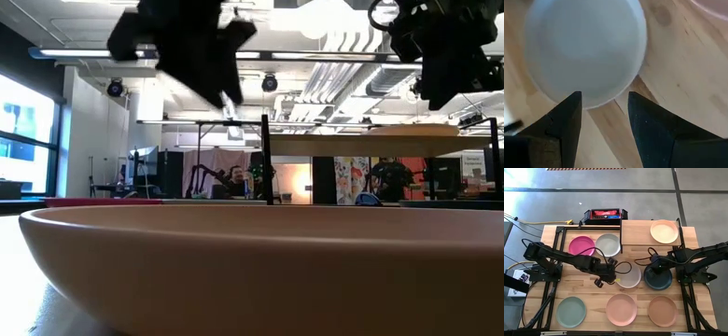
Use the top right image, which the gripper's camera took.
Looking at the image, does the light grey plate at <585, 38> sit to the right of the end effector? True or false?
False.

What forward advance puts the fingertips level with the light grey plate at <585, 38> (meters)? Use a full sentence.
Looking down the gripper's axis, the fingertips are behind the light grey plate at <585, 38> by 0.17 m.

